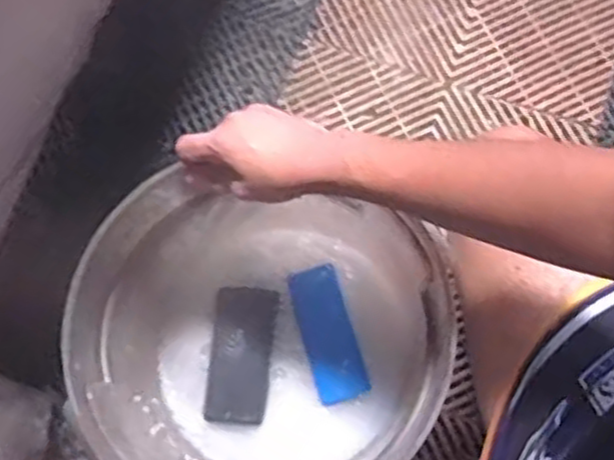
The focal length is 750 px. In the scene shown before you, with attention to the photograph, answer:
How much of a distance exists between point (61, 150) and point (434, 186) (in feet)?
1.931

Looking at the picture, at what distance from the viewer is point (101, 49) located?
38.58 inches

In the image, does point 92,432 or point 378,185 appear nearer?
point 378,185

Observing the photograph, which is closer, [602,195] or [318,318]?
[602,195]

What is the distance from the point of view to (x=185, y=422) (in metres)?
0.798

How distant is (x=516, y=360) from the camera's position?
1.986 feet

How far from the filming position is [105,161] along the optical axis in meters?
0.962

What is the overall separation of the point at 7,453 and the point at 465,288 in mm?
449

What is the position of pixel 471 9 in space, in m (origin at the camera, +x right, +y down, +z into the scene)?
(0.213, -0.287, 0.966)

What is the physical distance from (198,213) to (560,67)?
506 mm

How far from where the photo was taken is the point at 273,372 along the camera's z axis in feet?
2.580

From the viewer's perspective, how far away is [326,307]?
0.794 metres

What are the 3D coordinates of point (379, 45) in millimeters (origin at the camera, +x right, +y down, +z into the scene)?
(93, -238, 967)

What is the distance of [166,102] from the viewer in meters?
0.982

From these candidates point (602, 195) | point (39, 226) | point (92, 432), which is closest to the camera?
point (602, 195)

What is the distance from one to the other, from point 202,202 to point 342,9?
1.324ft

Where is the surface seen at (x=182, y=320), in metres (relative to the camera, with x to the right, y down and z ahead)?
(-0.133, 0.097, 0.816)

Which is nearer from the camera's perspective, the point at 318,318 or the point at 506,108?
the point at 318,318

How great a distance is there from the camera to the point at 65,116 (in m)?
0.953

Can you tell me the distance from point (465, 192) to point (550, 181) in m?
0.064

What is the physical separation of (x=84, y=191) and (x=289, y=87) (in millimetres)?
289

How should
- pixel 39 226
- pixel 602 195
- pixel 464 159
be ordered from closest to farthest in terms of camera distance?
1. pixel 602 195
2. pixel 464 159
3. pixel 39 226

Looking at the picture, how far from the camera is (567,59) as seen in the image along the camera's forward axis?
0.934 m
